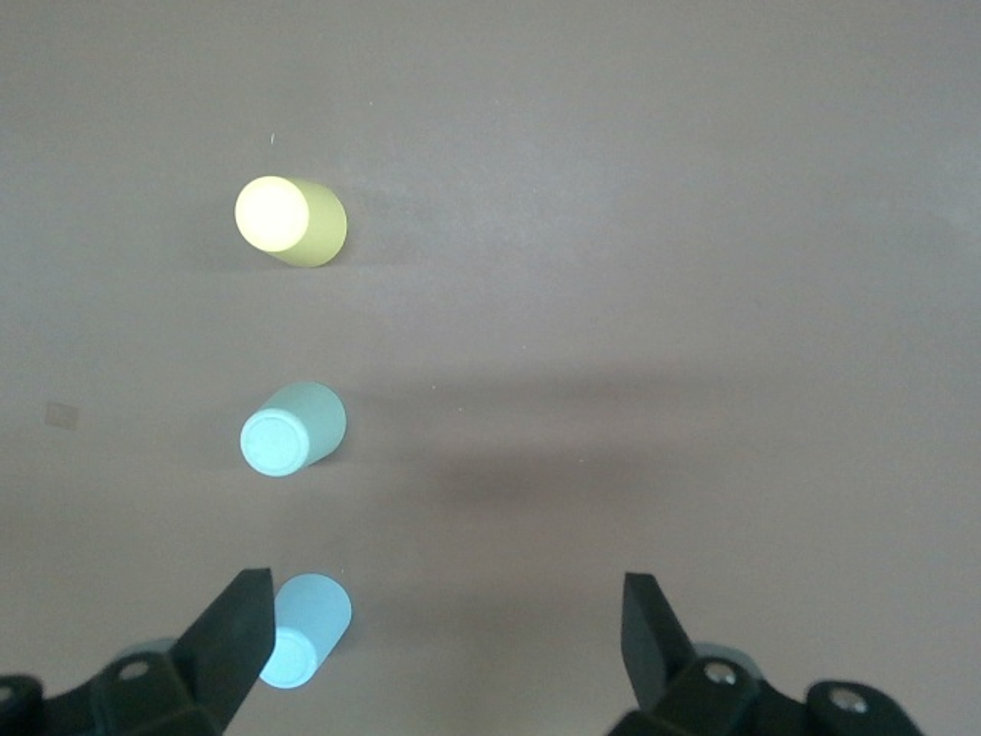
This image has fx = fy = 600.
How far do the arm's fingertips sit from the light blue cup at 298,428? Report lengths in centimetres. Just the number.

34.2

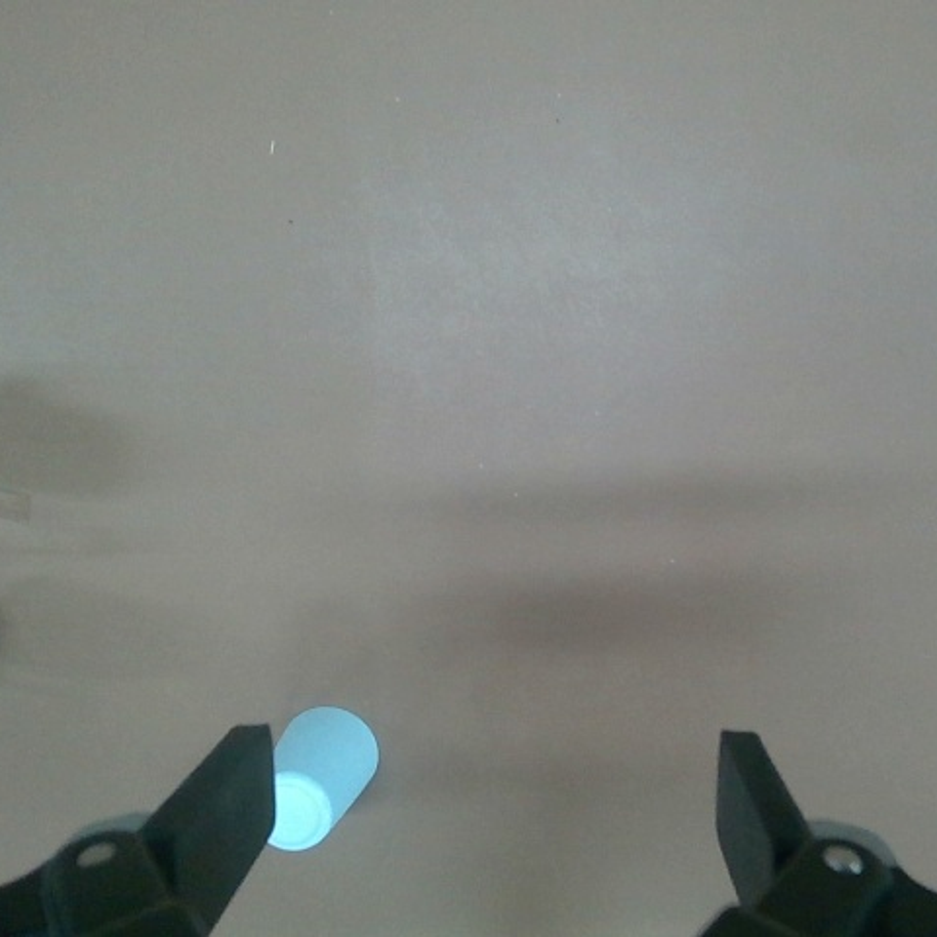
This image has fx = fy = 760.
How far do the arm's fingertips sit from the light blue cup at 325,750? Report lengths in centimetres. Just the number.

41.9

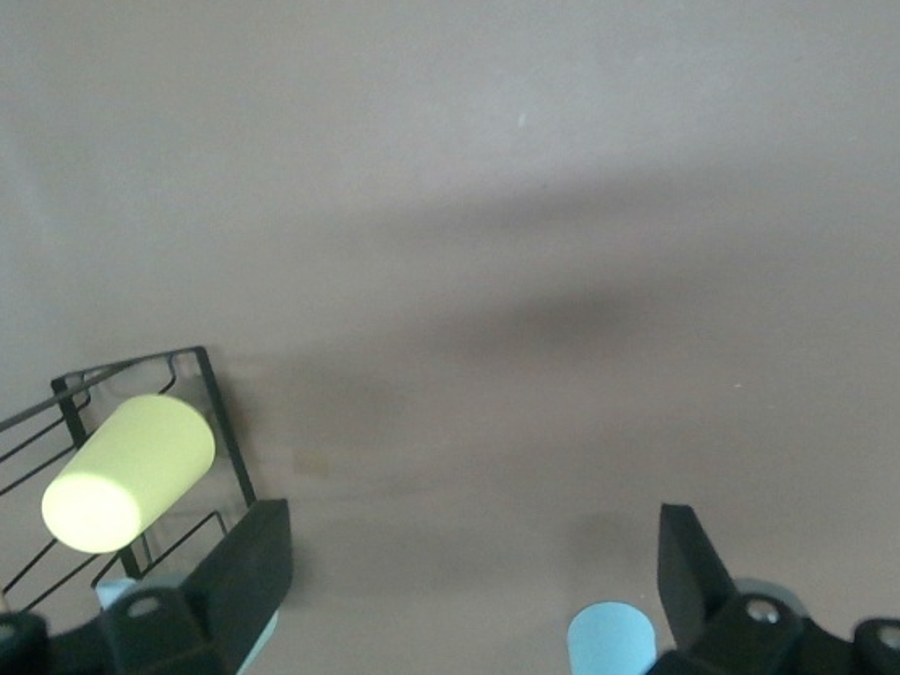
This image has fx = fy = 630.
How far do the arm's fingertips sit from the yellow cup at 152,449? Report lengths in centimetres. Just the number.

32.6

